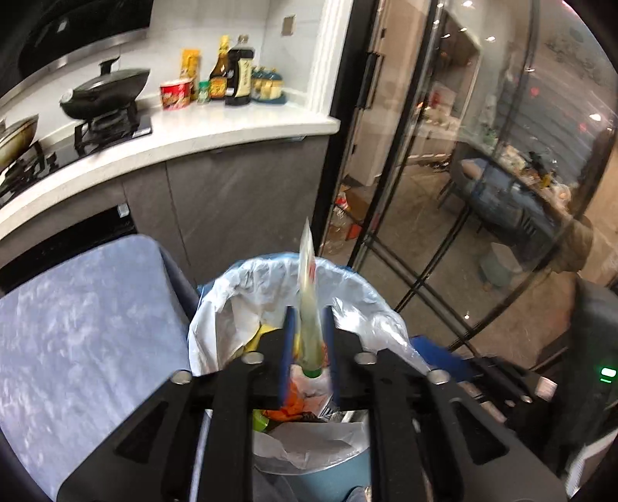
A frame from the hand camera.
What depth would a depth sensor at the camera report for the green-and-white tube near (309, 309)?
13.5 cm
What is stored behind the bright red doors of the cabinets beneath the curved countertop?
The cabinets beneath the curved countertop are dark grey rather than bright red, and their contents are not visible.
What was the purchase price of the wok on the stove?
The photo does not show what the wok cost.
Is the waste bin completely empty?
No, the waste bin has various pieces of rubbish inside it.
